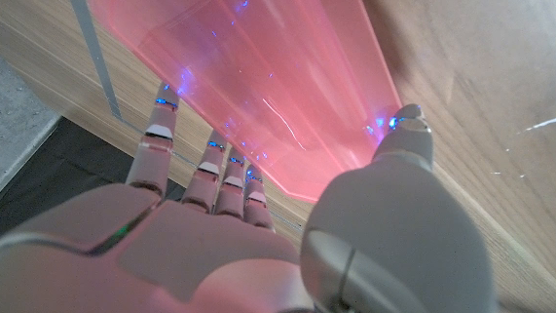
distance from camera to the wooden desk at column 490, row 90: 13 cm
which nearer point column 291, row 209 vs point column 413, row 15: point column 413, row 15
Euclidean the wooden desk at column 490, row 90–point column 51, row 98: 76 cm
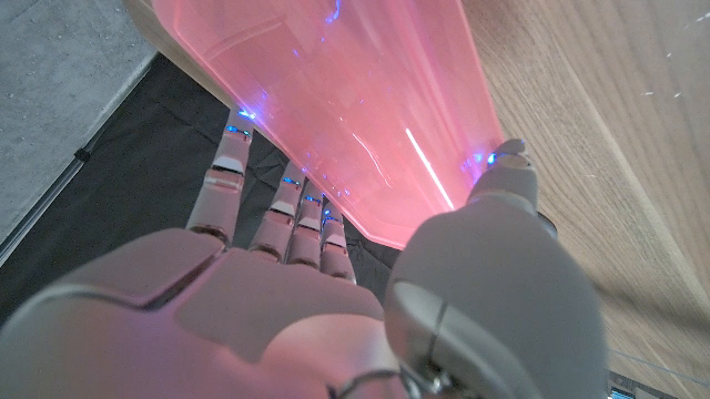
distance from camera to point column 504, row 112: 25 cm
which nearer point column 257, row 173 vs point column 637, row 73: point column 637, row 73
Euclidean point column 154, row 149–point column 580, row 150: 90 cm
